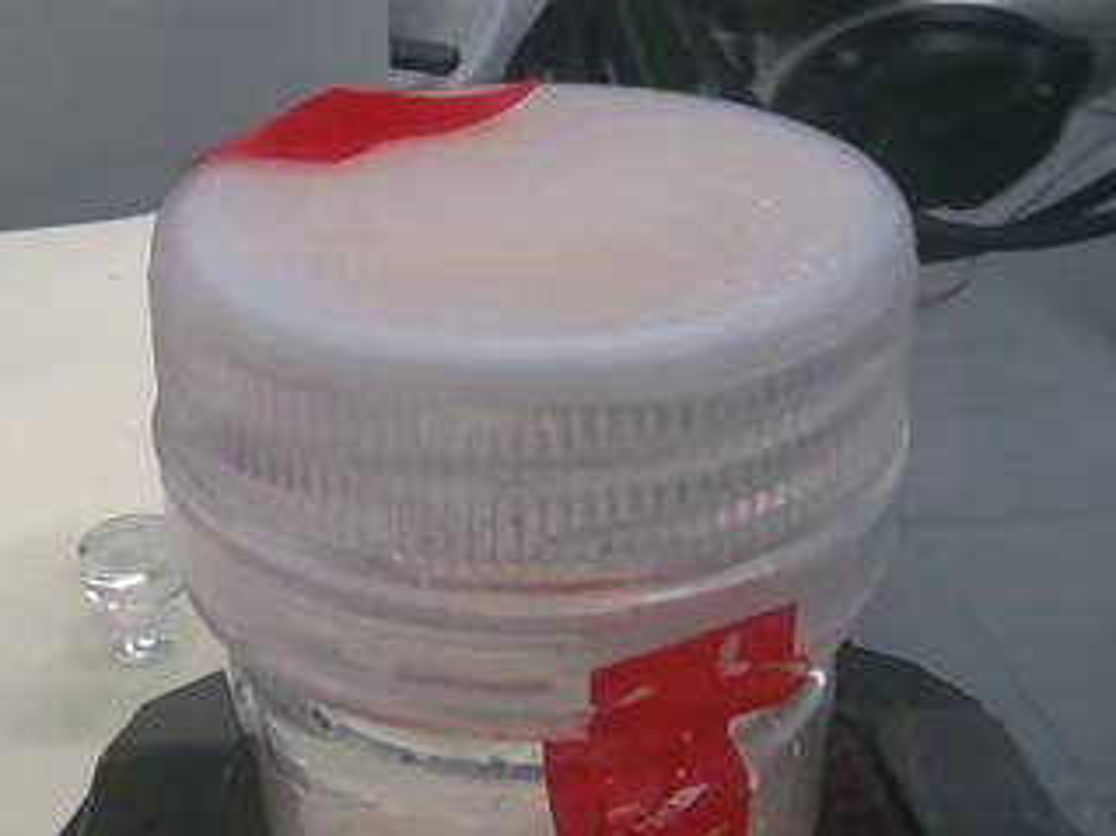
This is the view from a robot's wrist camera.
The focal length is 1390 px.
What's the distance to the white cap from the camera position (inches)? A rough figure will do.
2
